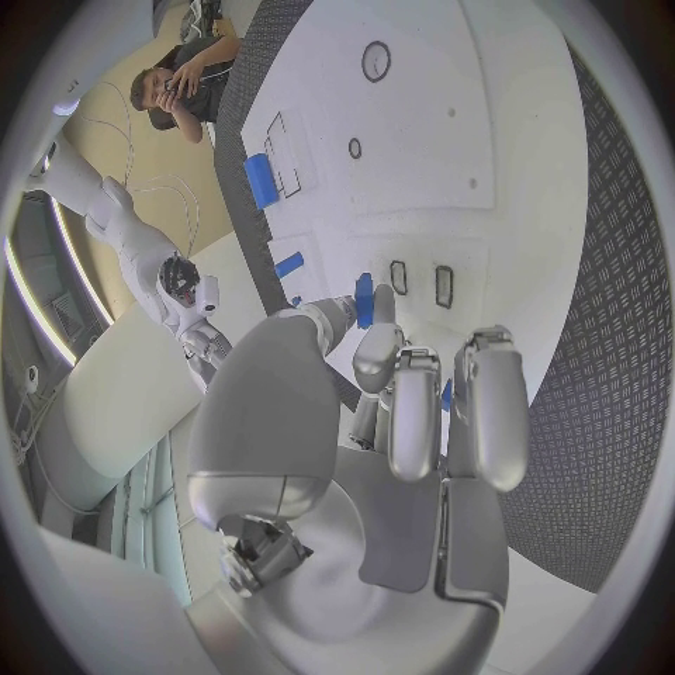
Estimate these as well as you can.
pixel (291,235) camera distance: 0.240 m
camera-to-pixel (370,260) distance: 0.152 m
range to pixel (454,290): 0.104 m
